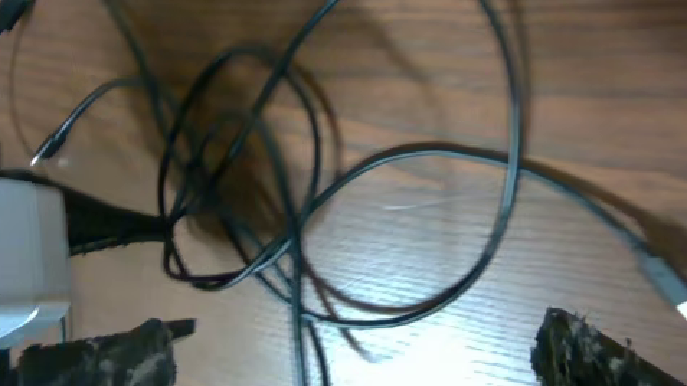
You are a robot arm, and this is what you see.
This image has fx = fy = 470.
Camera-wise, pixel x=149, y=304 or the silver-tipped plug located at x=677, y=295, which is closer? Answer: The silver-tipped plug located at x=677, y=295
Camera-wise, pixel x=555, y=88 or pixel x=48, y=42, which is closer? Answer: Pixel x=555, y=88
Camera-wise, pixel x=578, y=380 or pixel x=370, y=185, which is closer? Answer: Pixel x=578, y=380
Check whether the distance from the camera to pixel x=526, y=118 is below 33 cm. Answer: Yes
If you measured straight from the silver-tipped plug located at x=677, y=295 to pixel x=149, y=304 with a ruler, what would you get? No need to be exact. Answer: 30 cm
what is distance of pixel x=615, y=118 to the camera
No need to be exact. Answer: 20 cm
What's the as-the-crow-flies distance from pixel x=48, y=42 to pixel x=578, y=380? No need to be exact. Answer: 38 cm
